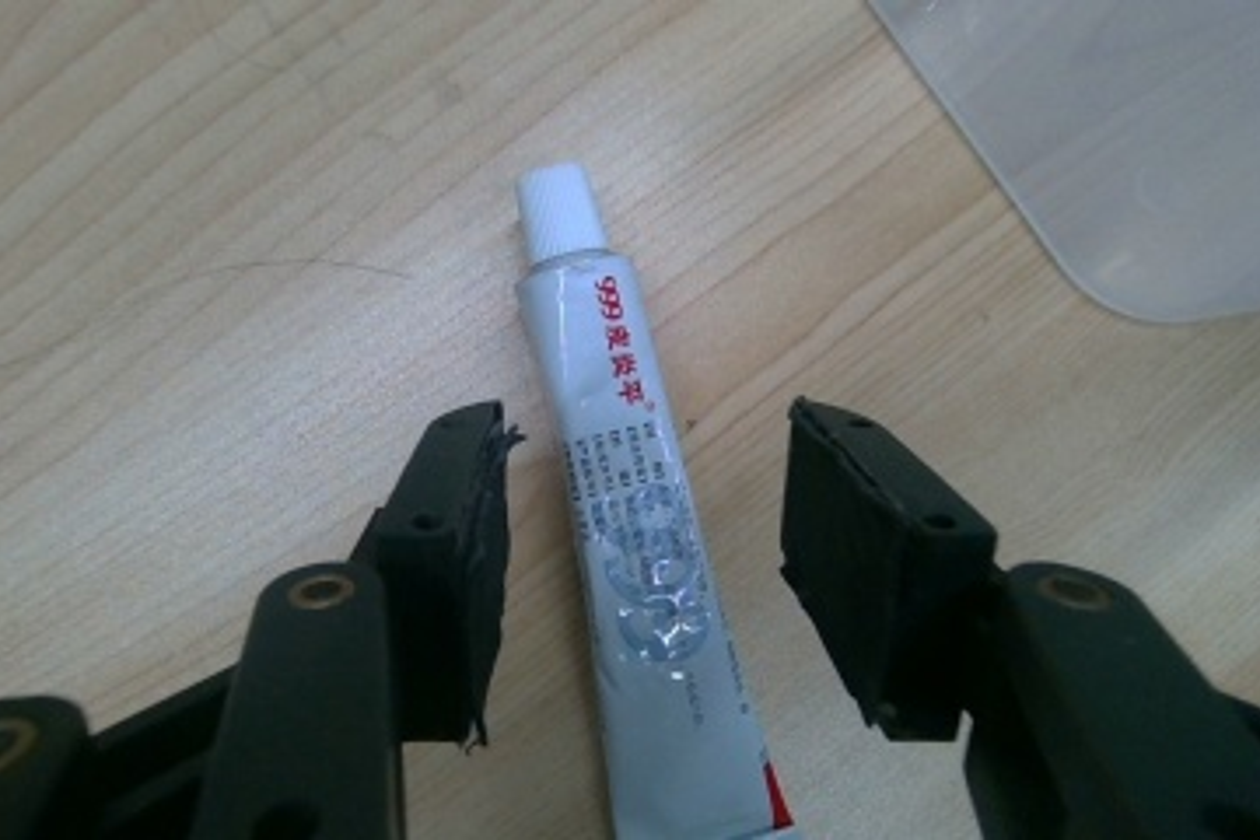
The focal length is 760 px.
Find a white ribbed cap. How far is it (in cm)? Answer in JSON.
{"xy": [554, 190], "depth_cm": 13.2}
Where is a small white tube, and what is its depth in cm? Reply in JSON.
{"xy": [694, 782], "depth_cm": 11.6}
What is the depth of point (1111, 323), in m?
0.153
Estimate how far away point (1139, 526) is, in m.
0.151
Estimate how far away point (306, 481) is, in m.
0.141
